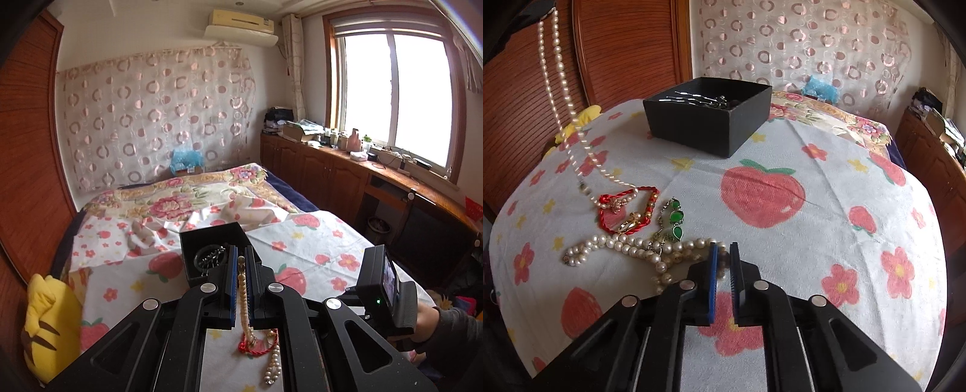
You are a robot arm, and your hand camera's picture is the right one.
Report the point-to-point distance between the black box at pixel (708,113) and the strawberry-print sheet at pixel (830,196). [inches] Looks like 5.7 inches.
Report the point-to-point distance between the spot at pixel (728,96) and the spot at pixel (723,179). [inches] Looks like 6.7 inches.
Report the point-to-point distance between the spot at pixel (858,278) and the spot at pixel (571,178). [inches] Looks like 13.2 inches.
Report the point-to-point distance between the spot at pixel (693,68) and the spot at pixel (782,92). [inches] Looks like 55.5 inches.
